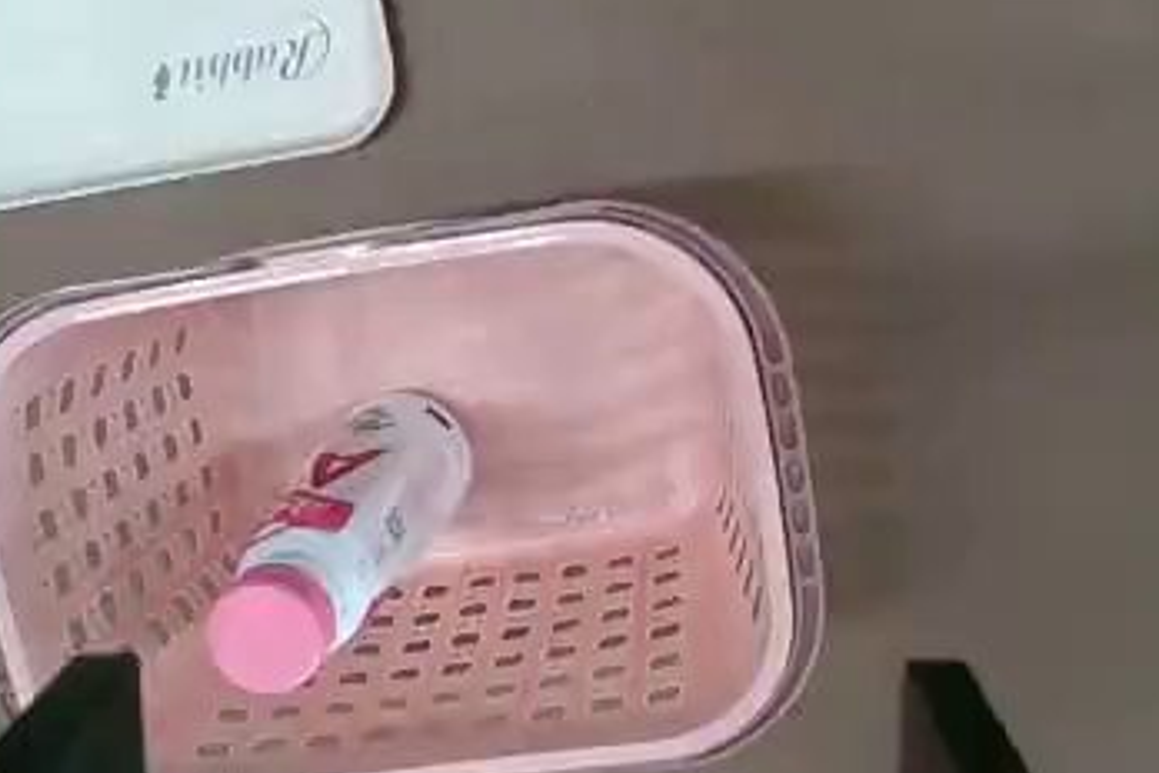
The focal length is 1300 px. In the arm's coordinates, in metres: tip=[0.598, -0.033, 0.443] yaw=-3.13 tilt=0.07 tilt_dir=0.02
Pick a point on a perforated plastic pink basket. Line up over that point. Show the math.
Perforated plastic pink basket: pixel (561, 631)
Where the gripper would land: (661, 246)
Error right in the picture ≈ -0.038 m
Error up in the picture ≈ -0.155 m
Picture right, in the arm's axes = (cos(yaw), sin(yaw)) = (cos(-3.13), sin(-3.13)) = (-1.000, -0.012)
Picture up, in the arm's axes = (-sin(yaw), cos(yaw)) = (0.012, -1.000)
Move = error right × picture right + error up × picture up = -0.038 × (-1.000, -0.012) + (-0.155) × (0.012, -1.000) = (0.036, 0.155) m
Target = tip + move = (0.598, -0.033) + (0.036, 0.155) = (0.634, 0.122) m
Length of the move = √(0.036² + 0.155²) = 0.159 m
Lined up to begin with (within 0.02 m)? 0.159 ≥ 0.02, so no
